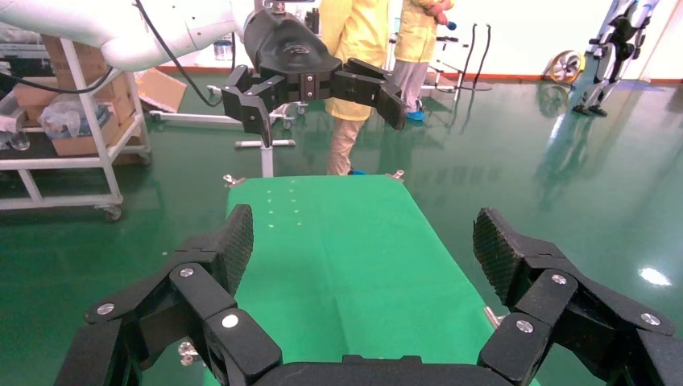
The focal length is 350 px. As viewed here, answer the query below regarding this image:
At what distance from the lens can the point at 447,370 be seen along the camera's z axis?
2.77 inches

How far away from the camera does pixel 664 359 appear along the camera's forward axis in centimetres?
8.0

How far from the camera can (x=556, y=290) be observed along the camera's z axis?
0.317ft

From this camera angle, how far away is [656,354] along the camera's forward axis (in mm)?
80

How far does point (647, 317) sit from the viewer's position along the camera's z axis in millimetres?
89

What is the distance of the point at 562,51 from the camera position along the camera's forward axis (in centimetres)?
436.6
